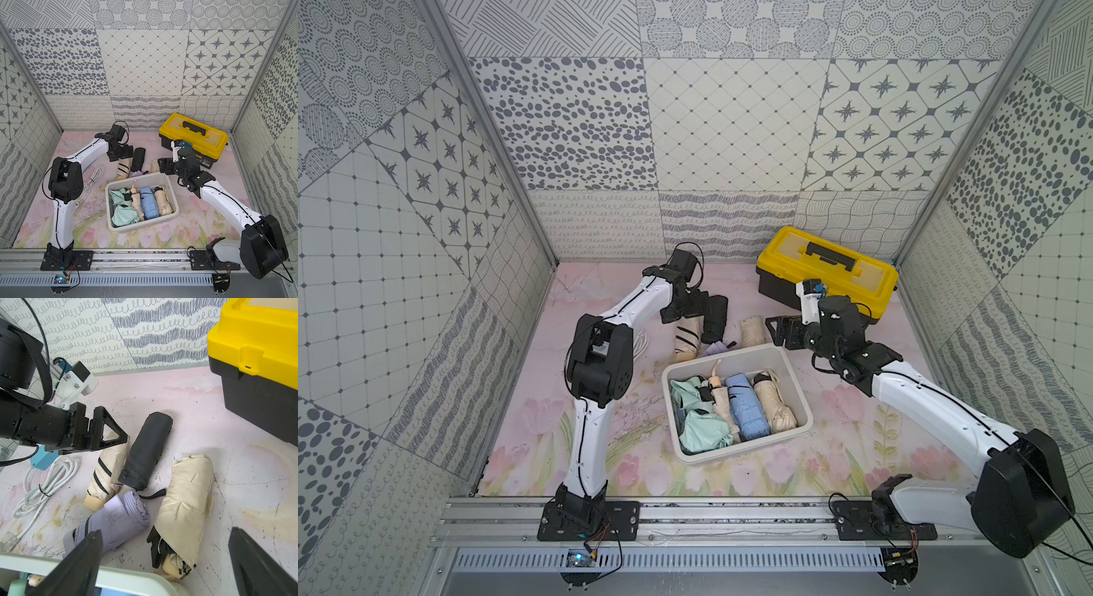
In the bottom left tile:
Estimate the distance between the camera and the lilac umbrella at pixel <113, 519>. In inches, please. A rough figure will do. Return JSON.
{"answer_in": 11}

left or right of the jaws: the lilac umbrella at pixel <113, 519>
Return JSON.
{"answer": "left"}

